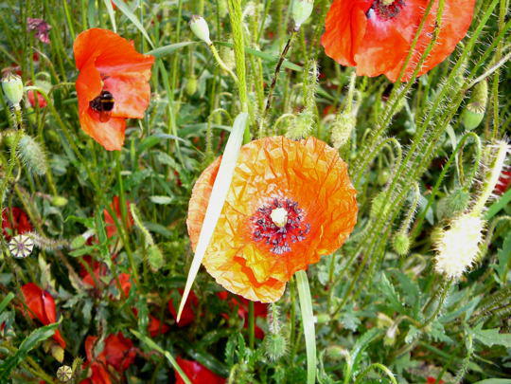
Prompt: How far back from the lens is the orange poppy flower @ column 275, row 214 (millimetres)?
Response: 334 millimetres

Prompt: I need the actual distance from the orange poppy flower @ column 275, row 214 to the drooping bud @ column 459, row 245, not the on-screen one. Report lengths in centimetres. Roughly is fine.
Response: 8 centimetres

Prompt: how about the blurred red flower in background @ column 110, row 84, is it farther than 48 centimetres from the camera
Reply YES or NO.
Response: NO

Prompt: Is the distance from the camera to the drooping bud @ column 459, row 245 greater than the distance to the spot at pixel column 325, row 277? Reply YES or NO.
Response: NO

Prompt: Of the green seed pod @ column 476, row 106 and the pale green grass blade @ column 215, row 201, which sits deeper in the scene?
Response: The green seed pod

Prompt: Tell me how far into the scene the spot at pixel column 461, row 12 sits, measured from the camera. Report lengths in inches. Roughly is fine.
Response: 13 inches

